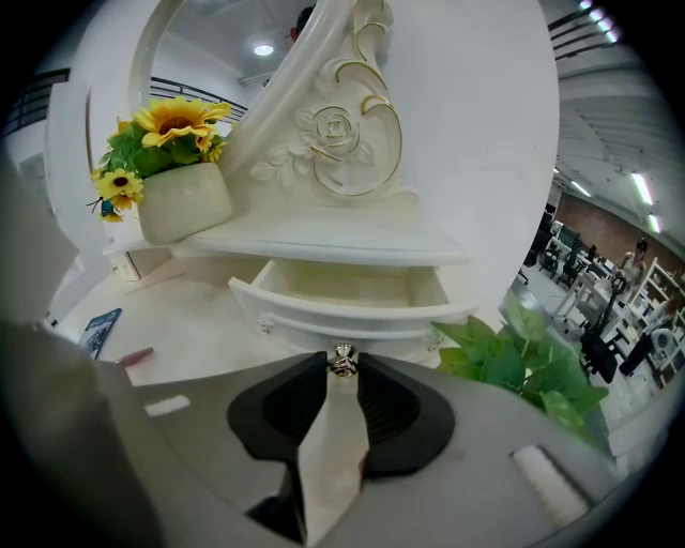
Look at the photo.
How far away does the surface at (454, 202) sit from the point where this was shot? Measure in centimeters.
20.9cm
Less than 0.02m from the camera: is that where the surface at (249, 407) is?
no
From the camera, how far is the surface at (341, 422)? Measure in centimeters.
9.7cm
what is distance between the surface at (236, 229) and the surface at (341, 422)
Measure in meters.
0.202m
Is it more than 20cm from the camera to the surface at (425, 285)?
no
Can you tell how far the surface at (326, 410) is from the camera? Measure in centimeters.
10.4cm
